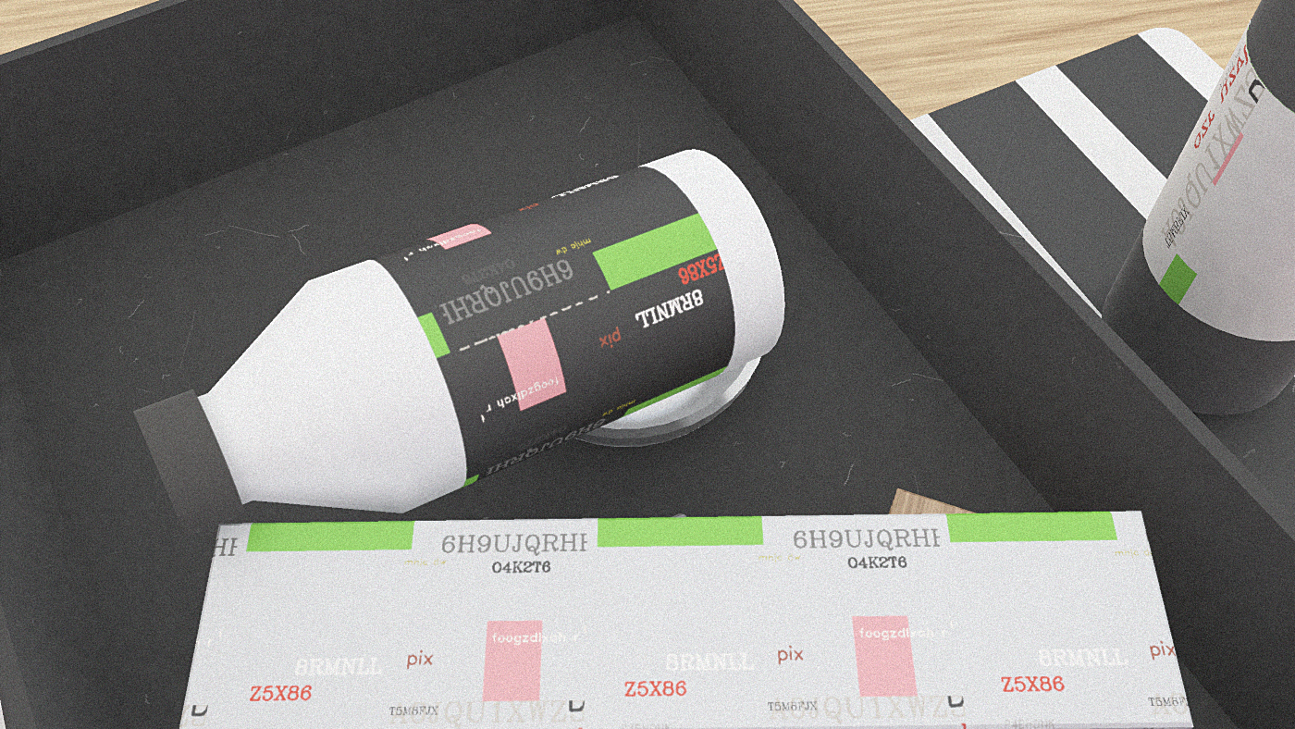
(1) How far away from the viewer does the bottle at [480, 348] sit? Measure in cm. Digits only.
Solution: 26.2
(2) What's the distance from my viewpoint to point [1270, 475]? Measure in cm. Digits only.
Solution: 35.6
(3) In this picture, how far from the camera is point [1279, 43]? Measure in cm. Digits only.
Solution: 27.6
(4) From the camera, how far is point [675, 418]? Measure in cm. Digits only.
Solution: 35.7
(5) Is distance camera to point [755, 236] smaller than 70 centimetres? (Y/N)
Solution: Y
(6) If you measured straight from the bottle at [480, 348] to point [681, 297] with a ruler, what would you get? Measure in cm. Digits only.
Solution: 5.0
